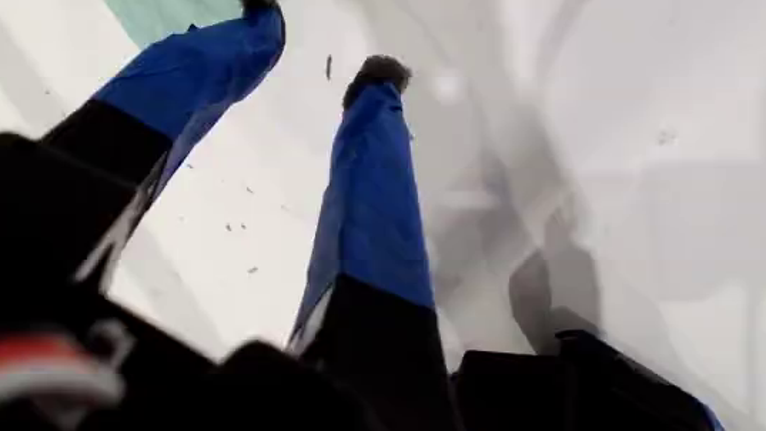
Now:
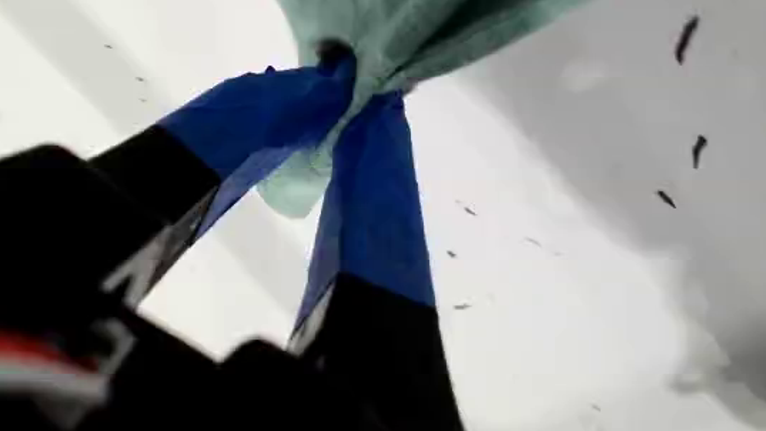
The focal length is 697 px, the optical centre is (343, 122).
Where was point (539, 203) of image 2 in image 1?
[282, 169]
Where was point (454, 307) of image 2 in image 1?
[244, 269]
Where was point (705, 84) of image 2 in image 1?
[346, 76]
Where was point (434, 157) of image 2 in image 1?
[221, 142]
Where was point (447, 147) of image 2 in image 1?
[227, 133]
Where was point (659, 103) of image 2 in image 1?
[329, 90]
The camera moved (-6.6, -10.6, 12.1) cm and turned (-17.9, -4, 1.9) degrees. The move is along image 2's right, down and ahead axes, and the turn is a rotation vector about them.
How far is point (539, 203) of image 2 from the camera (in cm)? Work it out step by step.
Match in image 1: (282, 169)
Lens distortion: small
Corrected for the turn = (282, 169) rotated by (17.9, 4, -1.9) degrees = (328, -51)
Parallax in y = -51 - 203 = -254 px
Pixels from centre = -51 - 122 = -173 px
Depth = (focal length · move down - pixels from centre · move ahead) / parallax = (697 · (-10.6) - (-173) · 12.1) / (-254) = (-7388.2 - (-2093.3)) / (-254) = -5294.9 / (-254) = 20.8 cm
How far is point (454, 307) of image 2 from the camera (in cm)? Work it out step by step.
Match in image 1: (244, 269)
Lens distortion: small
Corrected for the turn = (244, 269) rotated by (17.9, 4, -1.9) degrees = (296, 51)
Parallax in y = 51 - 307 = -256 px
Pixels from centre = 51 - 122 = -71 px
Depth = (focal length · move down - pixels from centre · move ahead) / parallax = (697 · (-10.6) - (-71) · 12.1) / (-256) = (-7388.2 - (-859.1)) / (-256) = -6529.1 / (-256) = 25.5 cm
